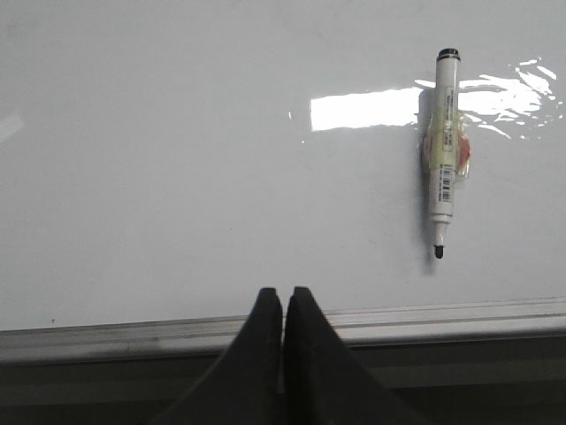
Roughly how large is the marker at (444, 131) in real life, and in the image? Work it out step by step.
True span ≈ 13.4 cm
Opposite edges: (441, 257), (446, 49)
Span in pixels = √((446 - 441)² + (257 - 49)²) = 208 px
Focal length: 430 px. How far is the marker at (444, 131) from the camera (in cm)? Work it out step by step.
Depth = focal length × true span / span in pixels = 430 × 13.4 / 208 = 27.7 cm
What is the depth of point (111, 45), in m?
0.328
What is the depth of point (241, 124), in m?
0.308
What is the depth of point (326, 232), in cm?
28.3
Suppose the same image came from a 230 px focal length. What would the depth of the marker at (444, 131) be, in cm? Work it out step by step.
Depth = focal length × true span / span in pixels = 230 × 13.4 / 208 = 14.8 cm
